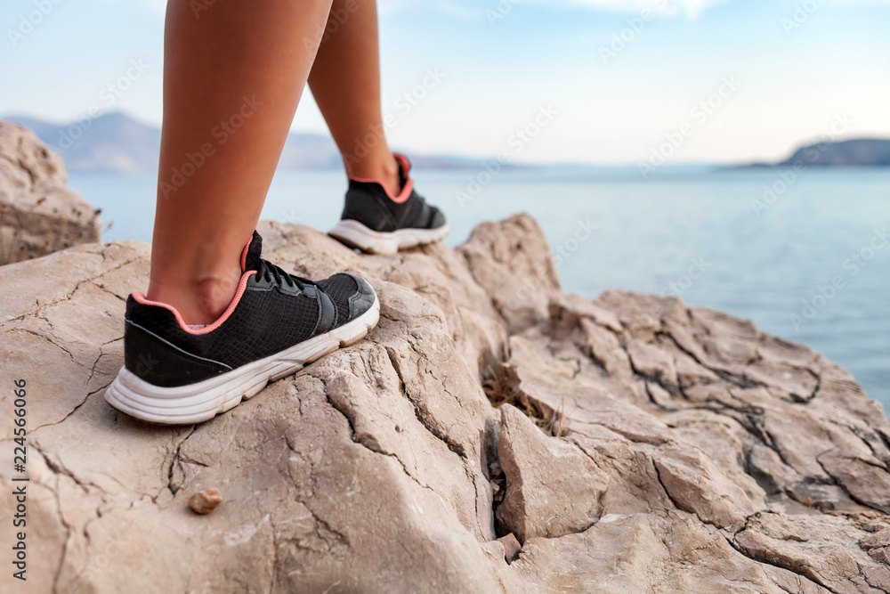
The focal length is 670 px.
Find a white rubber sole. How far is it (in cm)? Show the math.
Location: (230, 381)
Edge pixels: (116, 408), (375, 325)
Size in pixels = √((375 − 116)² + (408 − 325)²) = 272 px
True size ≈ 23.4 cm
Distance = focal length × true size / size in pixels = 670 × 23.4 / 272 = 57.6 cm
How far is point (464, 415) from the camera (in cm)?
69.3
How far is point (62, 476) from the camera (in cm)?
49.7
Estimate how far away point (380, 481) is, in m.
0.523
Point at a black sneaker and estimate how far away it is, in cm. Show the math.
Location: (236, 341)
Edge pixels: (105, 392), (372, 290)
Size in pixels = √((372 − 105)² + (392 − 290)²) = 286 px
True size ≈ 25.0 cm
Distance = focal length × true size / size in pixels = 670 × 25.0 / 286 = 58.6 cm
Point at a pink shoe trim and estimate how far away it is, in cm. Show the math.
Location: (209, 326)
Edge pixels: (138, 302), (240, 299)
Size in pixels = √((240 − 138)² + (302 − 299)²) = 102 px
True size ≈ 8.7 cm
Distance = focal length × true size / size in pixels = 670 × 8.7 / 102 = 57.1 cm
